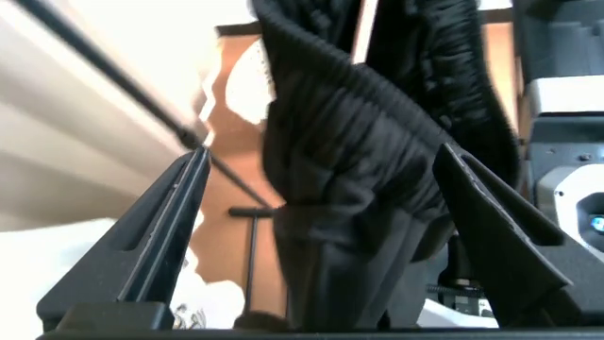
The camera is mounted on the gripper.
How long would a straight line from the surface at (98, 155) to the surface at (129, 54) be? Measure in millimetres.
approximately 292 millimeters
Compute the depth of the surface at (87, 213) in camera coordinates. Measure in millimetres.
approximately 794 millimeters
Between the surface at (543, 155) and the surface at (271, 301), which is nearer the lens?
the surface at (543, 155)
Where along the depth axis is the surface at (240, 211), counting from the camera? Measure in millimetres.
approximately 1336 millimeters
